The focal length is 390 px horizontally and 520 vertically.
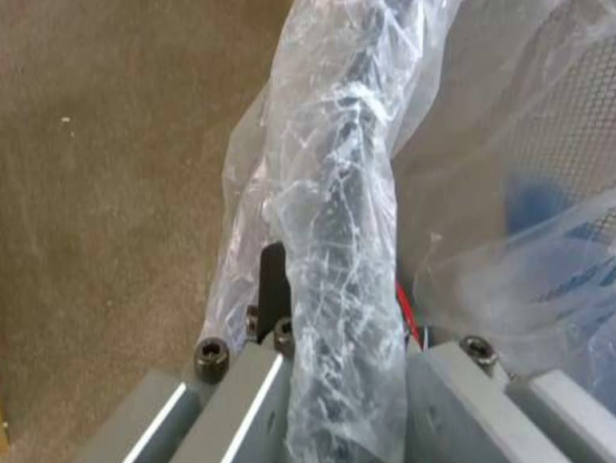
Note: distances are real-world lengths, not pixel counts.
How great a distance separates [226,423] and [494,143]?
212mm

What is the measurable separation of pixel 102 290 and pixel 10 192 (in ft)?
0.60

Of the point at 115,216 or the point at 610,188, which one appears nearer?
the point at 610,188

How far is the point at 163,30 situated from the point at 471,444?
0.78 m

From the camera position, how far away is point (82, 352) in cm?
46.7

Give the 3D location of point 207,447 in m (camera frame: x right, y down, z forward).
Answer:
(-0.018, 0.029, 0.068)

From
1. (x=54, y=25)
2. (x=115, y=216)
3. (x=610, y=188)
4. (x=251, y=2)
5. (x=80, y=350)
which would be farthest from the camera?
(x=251, y=2)

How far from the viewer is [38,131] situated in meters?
0.57

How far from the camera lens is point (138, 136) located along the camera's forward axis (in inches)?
24.20

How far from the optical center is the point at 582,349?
0.23 meters

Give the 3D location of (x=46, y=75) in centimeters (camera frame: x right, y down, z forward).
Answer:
(-43.7, -19.5, 62.1)

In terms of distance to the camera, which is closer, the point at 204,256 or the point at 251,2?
the point at 204,256

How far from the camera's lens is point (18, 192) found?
528 mm

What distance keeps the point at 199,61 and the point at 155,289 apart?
1.150ft

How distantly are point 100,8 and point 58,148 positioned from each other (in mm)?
262

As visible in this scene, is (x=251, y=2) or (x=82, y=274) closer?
(x=82, y=274)

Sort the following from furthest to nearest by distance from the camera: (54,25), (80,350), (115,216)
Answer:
(54,25)
(115,216)
(80,350)

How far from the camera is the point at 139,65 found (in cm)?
67.6

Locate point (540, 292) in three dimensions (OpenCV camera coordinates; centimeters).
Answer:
(13.2, 2.6, 23.3)

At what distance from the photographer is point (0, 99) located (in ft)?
1.91

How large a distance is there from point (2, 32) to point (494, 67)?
78.3cm

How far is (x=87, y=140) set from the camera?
58.9cm

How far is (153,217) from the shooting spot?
564 mm
